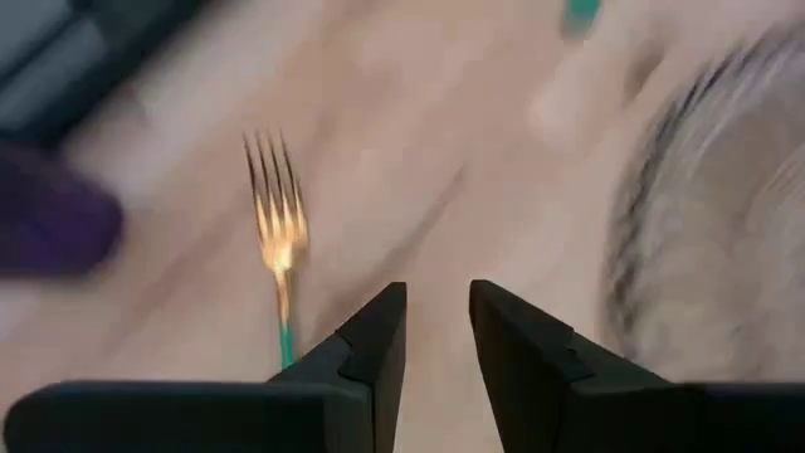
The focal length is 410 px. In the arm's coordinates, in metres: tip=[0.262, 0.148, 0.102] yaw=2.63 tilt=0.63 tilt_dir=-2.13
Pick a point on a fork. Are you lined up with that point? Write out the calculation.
Fork: at (279, 239)
Where the gripper would land, going straight down: (419, 323)
Offset right in the picture: about -0.075 m
Offset up in the picture: about 0.044 m
Picture right, in the arm's axes = (cos(yaw), sin(yaw)) = (cos(2.63), sin(2.63)) = (-0.872, 0.490)
Picture up, in the arm's axes = (-sin(yaw), cos(yaw)) = (-0.490, -0.872)
Move = offset right * picture right + offset up * picture up = -0.075 * (-0.872, 0.490) + 0.044 * (-0.490, -0.872) = (0.044, -0.075) m
New position = tip + move = (0.262, 0.148) + (0.044, -0.075) = (0.306, 0.073) m
Distance to move = sqrt(0.044^2 + (-0.075)^2) = 0.087 m
Lined up (within 0.02 m)? 0.087 >= 0.02, so no
